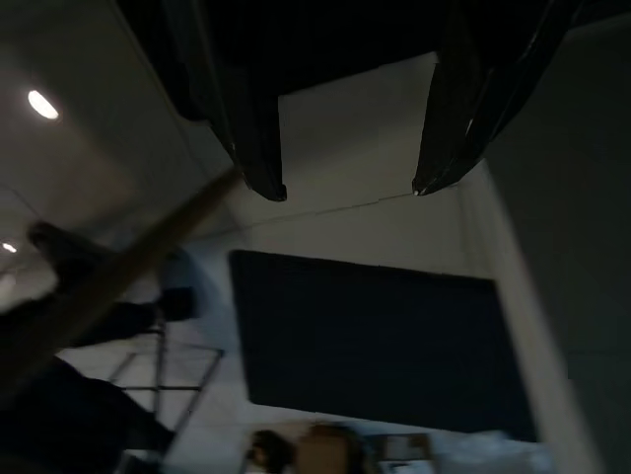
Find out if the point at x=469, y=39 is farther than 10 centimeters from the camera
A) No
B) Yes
A
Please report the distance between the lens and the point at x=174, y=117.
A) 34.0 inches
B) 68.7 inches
A
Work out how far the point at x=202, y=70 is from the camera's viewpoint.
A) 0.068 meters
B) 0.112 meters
A
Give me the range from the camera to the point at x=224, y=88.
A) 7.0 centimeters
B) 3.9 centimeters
A
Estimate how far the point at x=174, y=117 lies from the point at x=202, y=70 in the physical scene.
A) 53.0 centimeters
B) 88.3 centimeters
B
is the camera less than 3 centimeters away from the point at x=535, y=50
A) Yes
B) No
B
